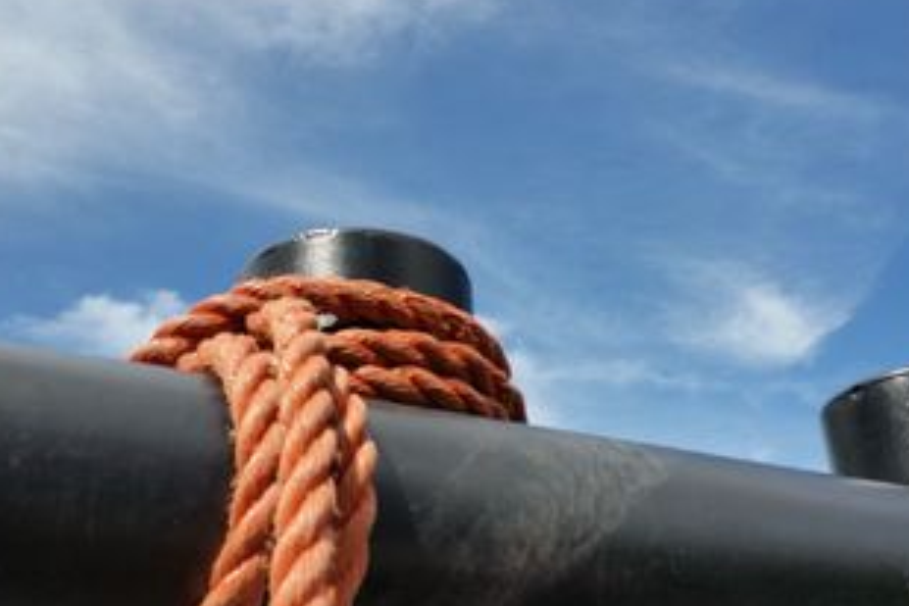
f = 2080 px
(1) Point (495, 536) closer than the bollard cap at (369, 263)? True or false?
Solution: true
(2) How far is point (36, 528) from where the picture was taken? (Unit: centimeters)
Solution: ~99.0cm
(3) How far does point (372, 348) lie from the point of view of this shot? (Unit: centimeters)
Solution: ~118.4cm
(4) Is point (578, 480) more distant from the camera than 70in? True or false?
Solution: false
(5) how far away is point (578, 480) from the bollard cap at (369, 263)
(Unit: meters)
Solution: ~0.224m
